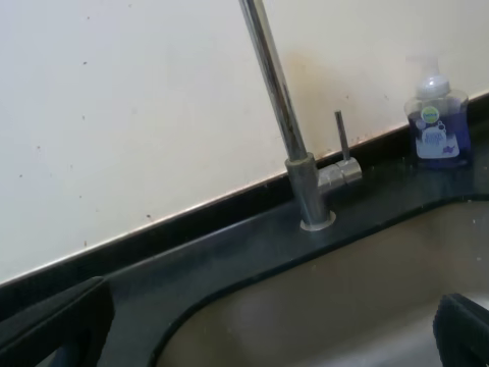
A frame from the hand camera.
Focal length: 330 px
To put the faucet on the opposite side of the soap bottle seen at (436, 110) in the camera's view, should it be moved right or left? Answer in JSON.
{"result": "right"}
To pan the camera from the soap bottle seen at (436, 110) toward the faucet, which way should it not turn, left or right? Answer in JSON.
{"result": "right"}
